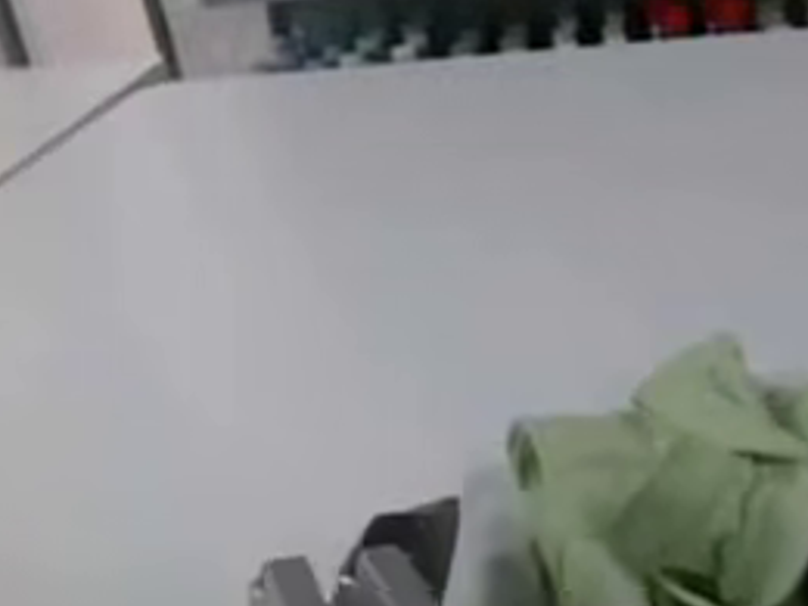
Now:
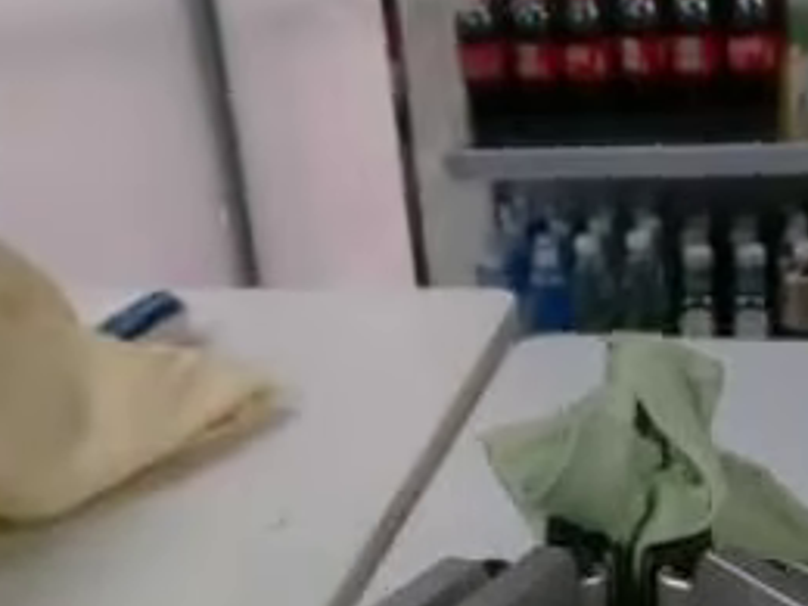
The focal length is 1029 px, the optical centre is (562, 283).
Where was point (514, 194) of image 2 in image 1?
[291, 25]
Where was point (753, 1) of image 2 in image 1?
out of view
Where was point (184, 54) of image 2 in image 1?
out of view
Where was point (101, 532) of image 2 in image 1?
out of view
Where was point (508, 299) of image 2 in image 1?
[149, 61]
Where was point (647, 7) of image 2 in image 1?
out of view
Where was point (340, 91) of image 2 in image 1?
out of view
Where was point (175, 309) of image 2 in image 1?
out of view
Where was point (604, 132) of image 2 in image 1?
out of view
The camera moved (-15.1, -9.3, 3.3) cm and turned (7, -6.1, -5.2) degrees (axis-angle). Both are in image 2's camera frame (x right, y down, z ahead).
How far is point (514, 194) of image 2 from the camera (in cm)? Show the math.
Match in image 1: (291, 25)
Lens distortion: small
Corrected for the turn = (291, 25) rotated by (-7, 6.1, 5.2) degrees = (428, 142)
Parallax in x = 428 - 514 = -86 px
Pixels from centre = 428 - 562 = -134 px
Depth = (focal length * move right - pixels from centre * move ahead) / parallax = (1029 * (-15.1) - (-134) * 3.3) / (-86) = (-15537.9 - (-442.2)) / (-86) = -15095.7 / (-86) = 175.5 cm
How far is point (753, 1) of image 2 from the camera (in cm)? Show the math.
Match in image 1: out of view, so can't triangulate
Estimated depth: about 132.3 cm
